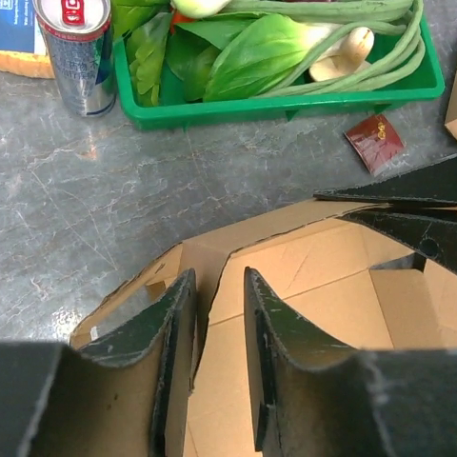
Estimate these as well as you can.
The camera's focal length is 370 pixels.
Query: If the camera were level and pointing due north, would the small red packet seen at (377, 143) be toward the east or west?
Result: East
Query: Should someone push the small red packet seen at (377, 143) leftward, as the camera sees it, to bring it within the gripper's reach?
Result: Yes
